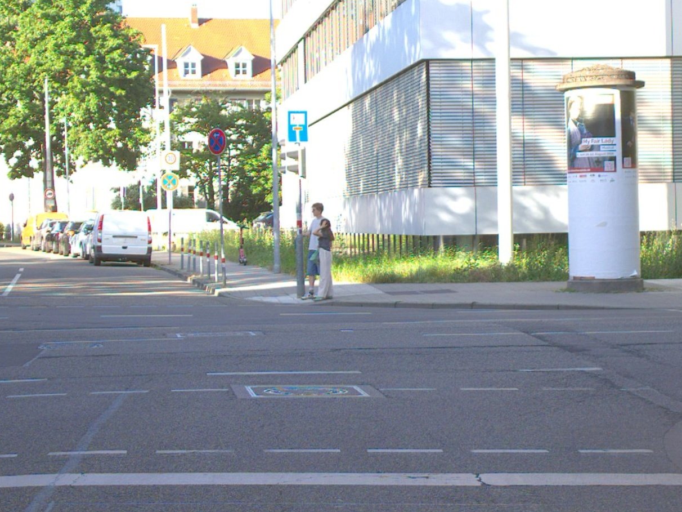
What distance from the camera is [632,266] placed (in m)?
36.0

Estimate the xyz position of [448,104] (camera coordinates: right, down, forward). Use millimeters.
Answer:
(2623, -3666, 46908)

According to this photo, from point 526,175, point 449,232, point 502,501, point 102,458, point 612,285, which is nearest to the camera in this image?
point 502,501

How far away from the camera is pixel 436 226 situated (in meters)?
47.7

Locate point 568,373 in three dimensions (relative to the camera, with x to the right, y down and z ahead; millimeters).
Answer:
(2202, 1124, 18659)

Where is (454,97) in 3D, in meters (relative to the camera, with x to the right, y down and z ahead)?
(2.78, -3.85, 46.98)

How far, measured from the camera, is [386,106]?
5892 cm

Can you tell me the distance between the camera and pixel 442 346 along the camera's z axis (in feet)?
72.4

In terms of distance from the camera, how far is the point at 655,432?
45.5 feet

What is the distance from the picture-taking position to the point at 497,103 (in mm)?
47105

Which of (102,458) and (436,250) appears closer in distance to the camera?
(102,458)

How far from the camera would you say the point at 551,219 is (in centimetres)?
4714

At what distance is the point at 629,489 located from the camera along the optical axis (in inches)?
442

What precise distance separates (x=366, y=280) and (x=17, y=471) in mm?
29828

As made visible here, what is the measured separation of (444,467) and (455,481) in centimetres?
58

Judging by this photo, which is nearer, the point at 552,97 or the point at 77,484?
the point at 77,484

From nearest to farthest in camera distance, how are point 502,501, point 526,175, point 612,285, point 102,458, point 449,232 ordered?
point 502,501, point 102,458, point 612,285, point 526,175, point 449,232

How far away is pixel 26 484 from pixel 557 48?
121ft

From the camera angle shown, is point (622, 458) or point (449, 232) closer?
point (622, 458)

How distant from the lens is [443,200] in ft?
154

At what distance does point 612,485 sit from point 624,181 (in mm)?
25081

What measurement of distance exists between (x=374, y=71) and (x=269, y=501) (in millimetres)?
50390

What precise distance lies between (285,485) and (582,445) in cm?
276
